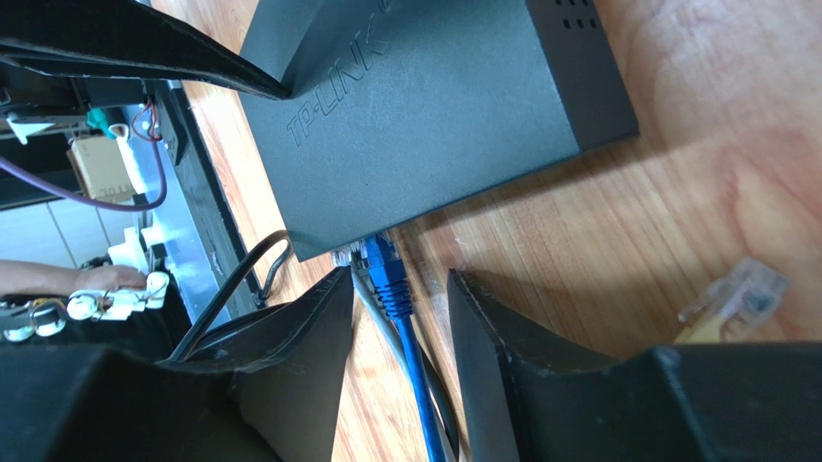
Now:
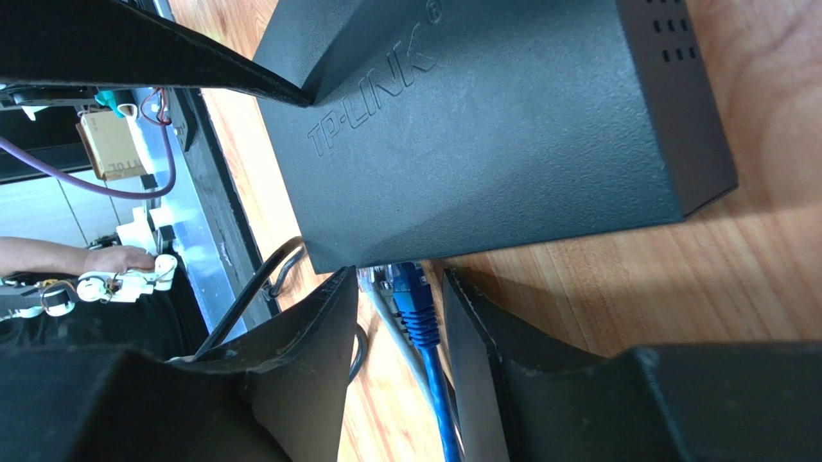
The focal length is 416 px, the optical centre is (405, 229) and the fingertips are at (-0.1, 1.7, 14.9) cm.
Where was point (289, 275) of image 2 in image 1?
[278, 276]
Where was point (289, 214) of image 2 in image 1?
[275, 210]
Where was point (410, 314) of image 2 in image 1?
[384, 287]
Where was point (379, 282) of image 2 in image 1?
[356, 262]
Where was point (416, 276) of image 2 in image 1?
[388, 251]
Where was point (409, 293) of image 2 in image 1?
[382, 267]
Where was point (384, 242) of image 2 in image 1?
[355, 217]
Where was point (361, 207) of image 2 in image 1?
[335, 188]
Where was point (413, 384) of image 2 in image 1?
[395, 365]
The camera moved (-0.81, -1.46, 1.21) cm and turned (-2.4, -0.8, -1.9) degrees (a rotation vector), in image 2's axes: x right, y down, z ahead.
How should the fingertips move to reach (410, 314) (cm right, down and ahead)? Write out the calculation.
Same point in image 1: (384, 287)
Lens distortion: small
With the camera's turn undone = (384, 287) rotated by (2.4, 0.8, 1.9) degrees = (388, 269)
Shift in y = 269 − 314 = -45 px
Pixels from centre = 269 − 229 = 40 px
Depth = (focal length × move down − pixels from centre × move ahead) / shift = (416 × (-1.46) − 40 × 1.21) / (-45) = (-607.36 − 48.4) / (-45) = -655.76 / (-45) = 14.6 cm
Right of the camera = (x − centre x) × depth / focal length = (410 − 405) × 14.6 / 416 = 0.2 cm
Down from the camera = (y − centre y) × depth / focal length = (314 − 229) × 14.6 / 416 = 3.0 cm
Offset = (right, down, depth) − fingertips = (0.2, 3.0, 14.6) − (-0.1, 1.7, 14.9) = (0.3, 1.3, -0.3) cm
Between the fingers? yes
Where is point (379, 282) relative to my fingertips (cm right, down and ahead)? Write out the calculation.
Same point in image 1: (356, 262)
Lens distortion: small
With the camera's turn undone = (356, 262) rotated by (2.4, 0.8, 1.9) degrees = (361, 243)
Shift in y = 243 − 282 = -39 px
Pixels from centre = 243 − 229 = 14 px
Depth = (focal length × move down − pixels from centre × move ahead) / shift = (416 × (-1.46) − 14 × 1.21) / (-39) = (-607.36 − 16.94) / (-39) = -624.3 / (-39) = 16.0 cm
Right of the camera = (x − centre x) × depth / focal length = (379 − 405) × 16.0 / 416 = -1.0 cm
Down from the camera = (y − centre y) × depth / focal length = (282 − 229) × 16.0 / 416 = 2.0 cm
Offset = (right, down, depth) − fingertips = (-1.0, 2.0, 16.0) − (-0.1, 1.7, 14.9) = (-0.9, 0.3, 1.1) cm
Between the fingers? yes
